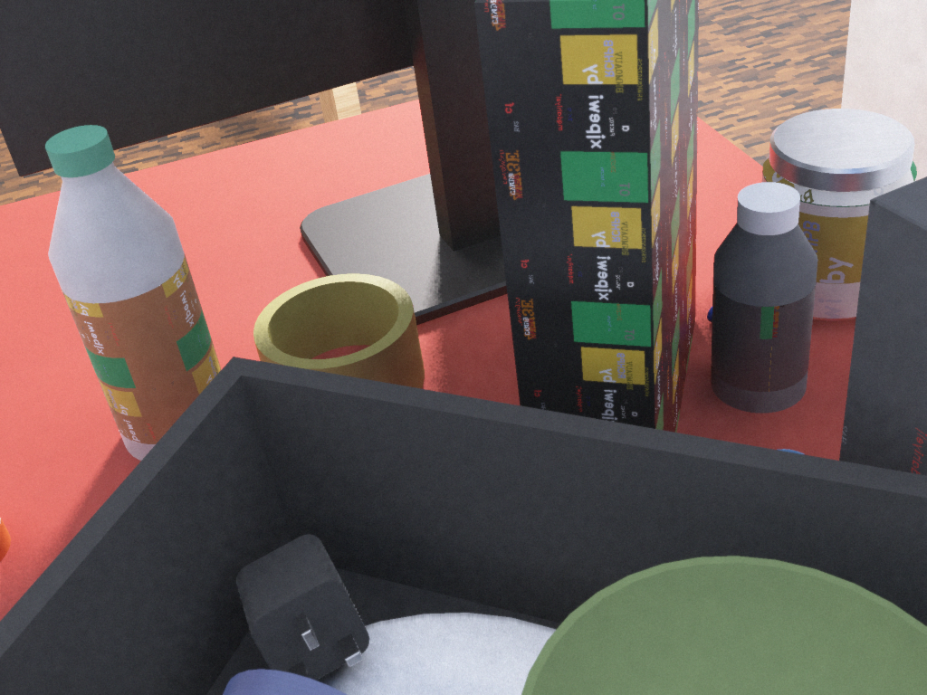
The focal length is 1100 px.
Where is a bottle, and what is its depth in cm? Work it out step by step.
Position in the image: (128, 290)
Edges: (70, 308), (186, 261)
Apparent size = sqrt((186 - 70)^2 + (308 - 261)^2) = 125 px
Physical size: about 6.3 cm
Depth = focal length * physical size / apparent size = 1100 * 6.3 / 125 = 55.4 cm
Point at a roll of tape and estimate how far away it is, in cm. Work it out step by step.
Position in the image: (341, 324)
Edges: (263, 309), (418, 335)
Apparent size = sqrt((418 - 263)^2 + (335 - 309)^2) = 157 px
Physical size: about 9.5 cm
Depth = focal length * physical size / apparent size = 1100 * 9.5 / 157 = 66.6 cm
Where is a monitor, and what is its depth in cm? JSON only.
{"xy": [262, 64], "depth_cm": 65.3}
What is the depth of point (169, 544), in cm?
44.6
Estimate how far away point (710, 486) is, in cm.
41.1
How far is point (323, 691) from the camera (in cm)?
32.1
